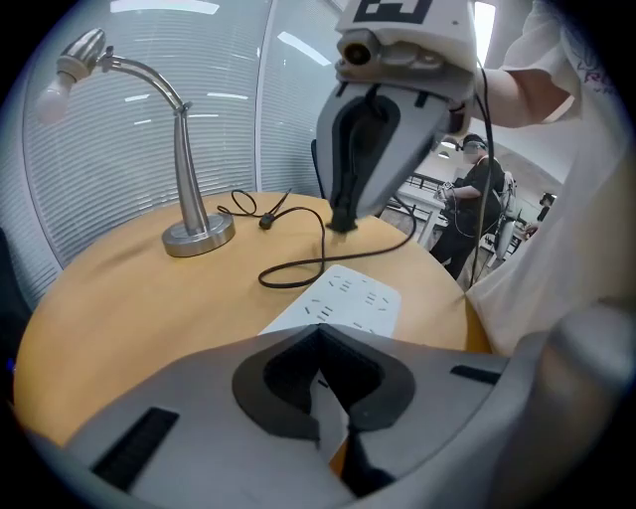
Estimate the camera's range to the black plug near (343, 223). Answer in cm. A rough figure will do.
It's roughly 11 cm from the lens.

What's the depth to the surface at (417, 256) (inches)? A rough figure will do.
11 in from the camera.

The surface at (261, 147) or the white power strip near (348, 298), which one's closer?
Going with the white power strip near (348, 298).

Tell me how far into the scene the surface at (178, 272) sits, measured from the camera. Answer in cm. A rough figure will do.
Roughly 18 cm.

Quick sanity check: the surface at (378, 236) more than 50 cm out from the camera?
No

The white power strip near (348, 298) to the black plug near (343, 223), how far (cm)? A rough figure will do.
Roughly 8 cm.

